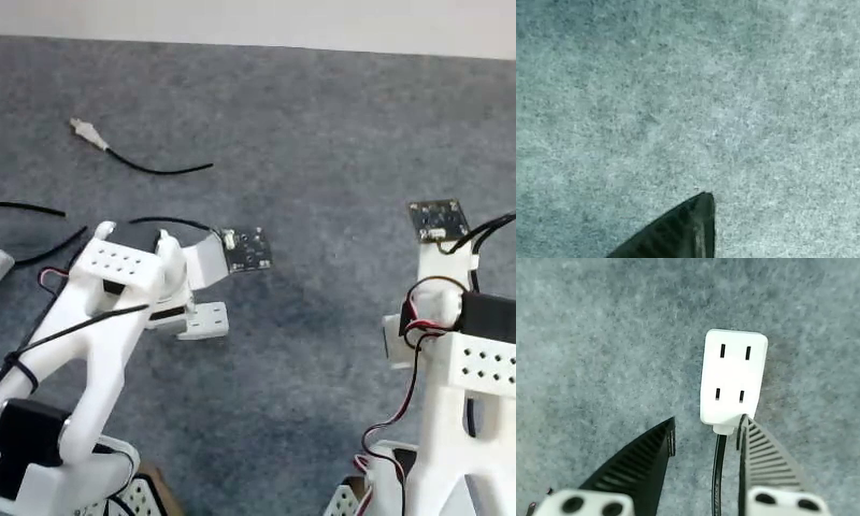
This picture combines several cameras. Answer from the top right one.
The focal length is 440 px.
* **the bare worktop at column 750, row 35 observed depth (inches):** 7.2
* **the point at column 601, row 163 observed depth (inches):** 8.0
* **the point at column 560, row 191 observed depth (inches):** 8.3
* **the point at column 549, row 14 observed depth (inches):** 7.4
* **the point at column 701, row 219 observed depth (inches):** 4.6
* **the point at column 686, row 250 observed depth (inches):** 4.3
